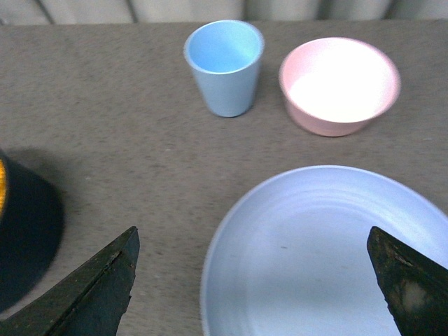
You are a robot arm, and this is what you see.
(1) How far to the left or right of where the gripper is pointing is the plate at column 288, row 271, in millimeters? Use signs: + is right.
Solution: +49
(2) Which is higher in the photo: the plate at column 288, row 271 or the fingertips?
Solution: the fingertips
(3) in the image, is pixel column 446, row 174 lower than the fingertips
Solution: no
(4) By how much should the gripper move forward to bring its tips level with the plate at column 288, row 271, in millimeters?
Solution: 94
